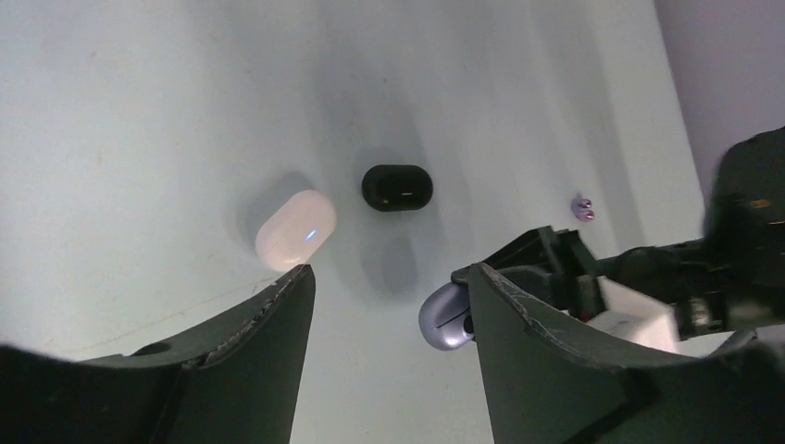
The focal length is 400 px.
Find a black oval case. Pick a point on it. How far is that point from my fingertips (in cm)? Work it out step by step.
Where the fingertips would meet: at (390, 273), depth ≈ 14.9 cm
Black oval case: at (397, 187), depth ≈ 32.9 cm
Ahead = object depth - fingertip depth = 32.9 - 14.9 = 18.0 cm
Right of the fingertips ≈ 0.3 cm
Down from the fingertips ≈ -4.8 cm
Straight-line distance = √(ahead² + right² + down²) = √(18.0² + 0.3² + (-4.8)²) = 18.6 cm
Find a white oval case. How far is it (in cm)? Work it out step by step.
Pixel: (296, 229)
Edge pixels: (264, 262), (328, 198)
Span in pixels = √((328 - 264)² + (262 - 198)²) = 91 px
Actual span ≈ 6.6 cm
Distance from the camera = focal length × actual span / span in pixels = 400 × 6.6 / 91 = 29.0 cm
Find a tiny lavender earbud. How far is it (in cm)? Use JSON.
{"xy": [582, 208], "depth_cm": 48.2}
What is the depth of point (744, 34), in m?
0.627
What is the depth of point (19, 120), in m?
0.228
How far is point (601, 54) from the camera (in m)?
0.559
